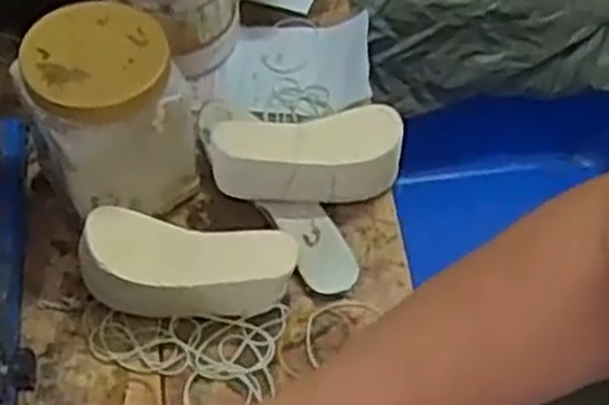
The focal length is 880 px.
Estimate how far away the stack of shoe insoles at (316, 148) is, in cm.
81.5
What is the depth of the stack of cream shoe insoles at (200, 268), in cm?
75.3
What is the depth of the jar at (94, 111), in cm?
77.4
